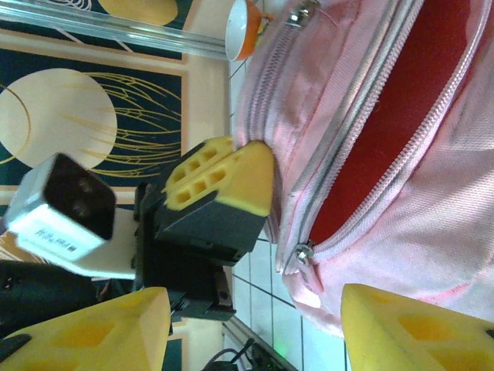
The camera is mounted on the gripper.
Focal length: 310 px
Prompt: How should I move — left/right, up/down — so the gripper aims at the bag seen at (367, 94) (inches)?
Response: The move is 2.0 inches right and 2.0 inches up.

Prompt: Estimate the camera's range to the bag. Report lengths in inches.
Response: Maybe 5.1 inches.

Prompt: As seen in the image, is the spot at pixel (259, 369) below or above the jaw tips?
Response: In the image, the spot at pixel (259, 369) is below the jaw tips.

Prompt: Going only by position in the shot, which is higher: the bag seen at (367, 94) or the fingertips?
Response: In the shot, the bag seen at (367, 94) appears higher than the fingertips.

